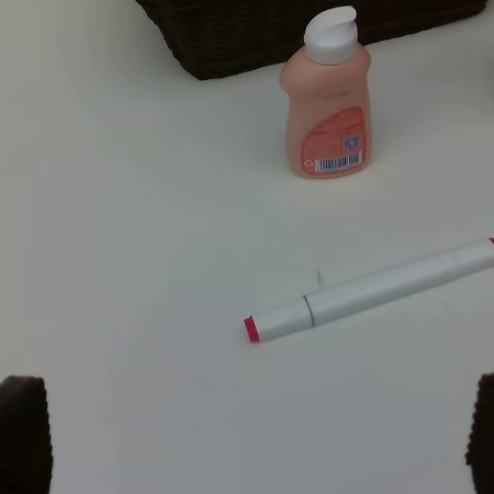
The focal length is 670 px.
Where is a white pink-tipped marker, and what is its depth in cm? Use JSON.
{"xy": [373, 288], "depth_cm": 38.3}
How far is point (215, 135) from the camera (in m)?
0.478
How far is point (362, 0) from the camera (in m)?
0.477
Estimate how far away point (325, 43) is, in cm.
36.2
